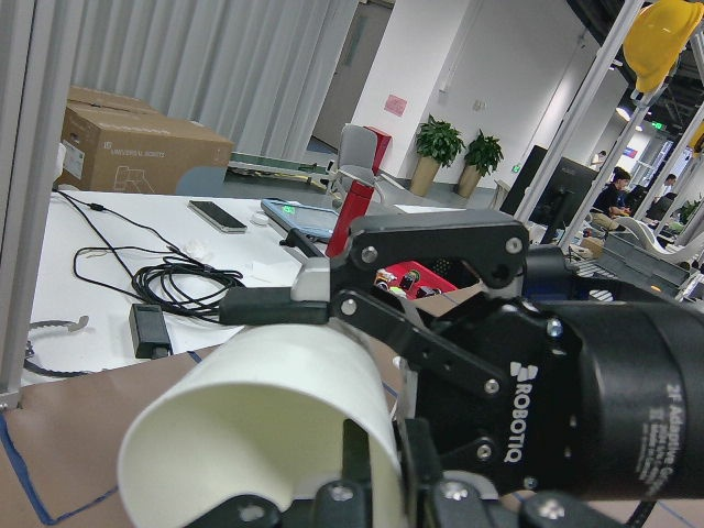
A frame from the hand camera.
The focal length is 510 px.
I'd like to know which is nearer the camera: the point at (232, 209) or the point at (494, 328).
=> the point at (494, 328)
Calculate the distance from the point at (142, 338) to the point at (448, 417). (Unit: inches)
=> about 26.1 in
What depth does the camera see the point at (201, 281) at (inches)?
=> about 39.9 in
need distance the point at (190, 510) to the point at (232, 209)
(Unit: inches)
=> about 52.8 in
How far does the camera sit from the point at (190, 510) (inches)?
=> about 6.5 in
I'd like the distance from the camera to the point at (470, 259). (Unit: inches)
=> about 7.0 in
